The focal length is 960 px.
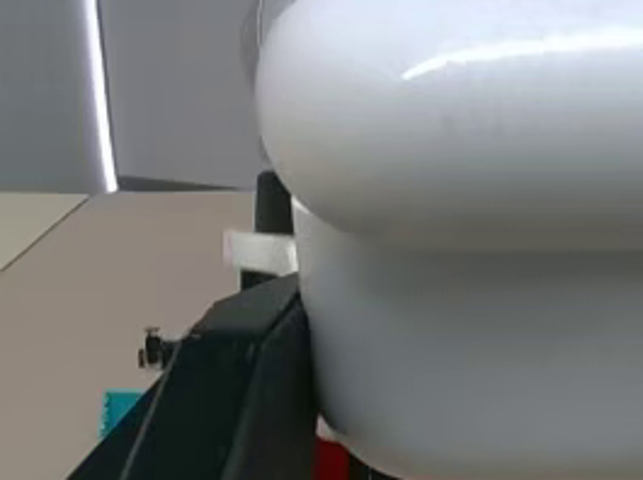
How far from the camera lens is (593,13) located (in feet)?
0.232

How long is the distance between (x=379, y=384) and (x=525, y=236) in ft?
0.074

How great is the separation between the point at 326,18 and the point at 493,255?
0.024 meters

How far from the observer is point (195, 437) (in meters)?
0.071

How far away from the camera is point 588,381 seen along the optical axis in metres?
0.085

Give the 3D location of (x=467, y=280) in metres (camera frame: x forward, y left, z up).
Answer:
(0.082, -0.013, -0.003)

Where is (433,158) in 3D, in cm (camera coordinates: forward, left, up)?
(7.0, -0.8, 0.6)

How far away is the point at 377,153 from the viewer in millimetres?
71

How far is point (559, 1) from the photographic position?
0.236ft

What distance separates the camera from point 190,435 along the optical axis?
71 mm

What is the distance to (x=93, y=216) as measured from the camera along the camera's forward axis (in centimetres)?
67.1

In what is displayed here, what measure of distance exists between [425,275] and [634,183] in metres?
0.021

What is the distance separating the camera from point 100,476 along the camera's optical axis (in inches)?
2.74

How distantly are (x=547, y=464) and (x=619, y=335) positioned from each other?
0.59 inches

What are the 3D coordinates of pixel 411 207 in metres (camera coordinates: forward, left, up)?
(0.073, -0.007, 0.003)

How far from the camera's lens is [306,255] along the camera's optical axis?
9.0cm
